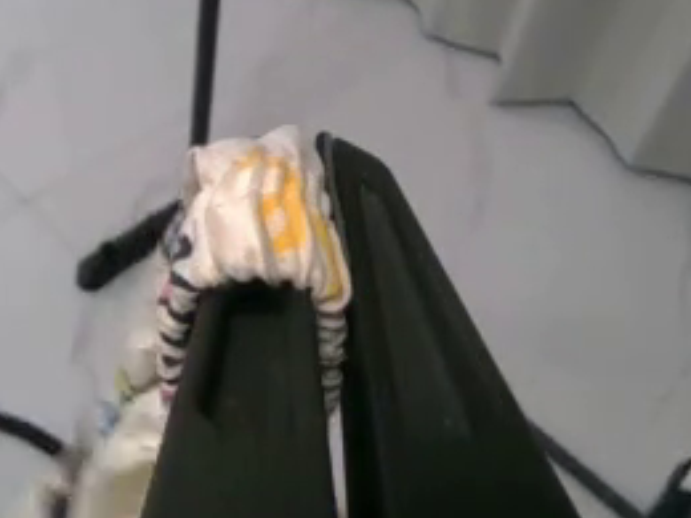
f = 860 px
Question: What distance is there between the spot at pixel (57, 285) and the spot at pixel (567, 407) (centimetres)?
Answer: The actual distance between the spot at pixel (57, 285) and the spot at pixel (567, 407) is close to 69.3 cm.

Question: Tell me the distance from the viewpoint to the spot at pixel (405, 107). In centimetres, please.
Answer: From where the picture was taken, the spot at pixel (405, 107) is about 145.7 cm away.

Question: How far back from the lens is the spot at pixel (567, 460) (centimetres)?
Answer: From the lens, the spot at pixel (567, 460) is about 110.3 cm away.

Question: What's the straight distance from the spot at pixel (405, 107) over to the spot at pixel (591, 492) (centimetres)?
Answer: The distance from the spot at pixel (405, 107) to the spot at pixel (591, 492) is 67.8 cm.

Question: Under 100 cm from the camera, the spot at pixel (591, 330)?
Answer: Nope.

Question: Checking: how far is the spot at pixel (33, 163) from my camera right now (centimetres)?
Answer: The photo places the spot at pixel (33, 163) at a depth of 122.3 cm.

